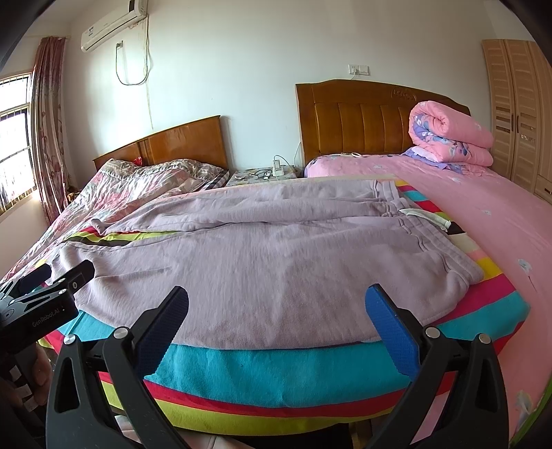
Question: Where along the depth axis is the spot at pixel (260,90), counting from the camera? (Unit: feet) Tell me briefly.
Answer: Close to 5 feet.

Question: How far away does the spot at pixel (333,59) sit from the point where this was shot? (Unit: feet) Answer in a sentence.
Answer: I'd estimate 4 feet.

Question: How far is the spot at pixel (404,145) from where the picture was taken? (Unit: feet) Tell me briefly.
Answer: Roughly 5 feet.

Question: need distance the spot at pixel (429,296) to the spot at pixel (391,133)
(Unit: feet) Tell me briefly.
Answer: Straight line: 5 feet.

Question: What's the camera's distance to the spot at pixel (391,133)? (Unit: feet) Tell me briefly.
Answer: 4 feet.

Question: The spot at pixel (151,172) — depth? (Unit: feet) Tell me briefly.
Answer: Estimated at 5 feet.

